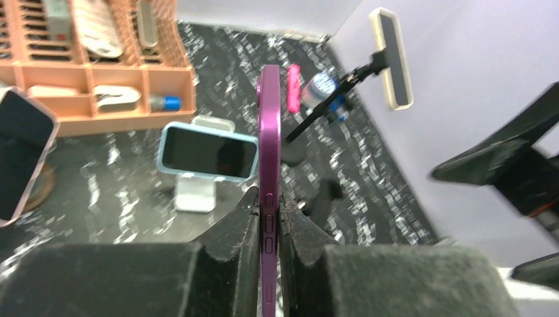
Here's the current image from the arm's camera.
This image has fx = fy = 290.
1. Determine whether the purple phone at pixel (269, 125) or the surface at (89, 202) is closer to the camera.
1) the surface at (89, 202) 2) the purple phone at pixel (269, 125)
2
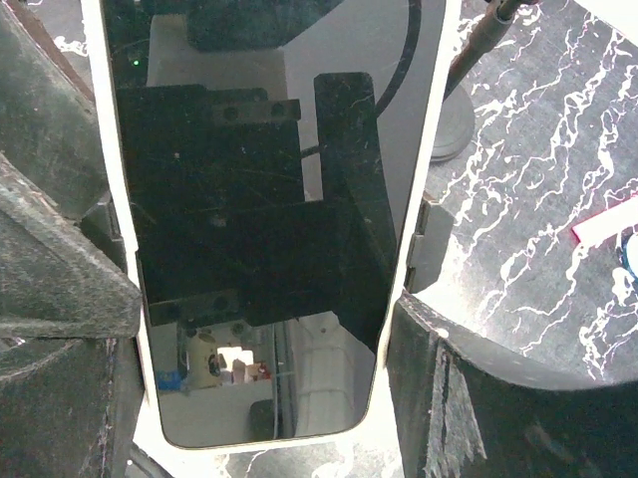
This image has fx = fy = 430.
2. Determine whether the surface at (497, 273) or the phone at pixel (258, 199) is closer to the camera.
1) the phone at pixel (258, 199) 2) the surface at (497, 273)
1
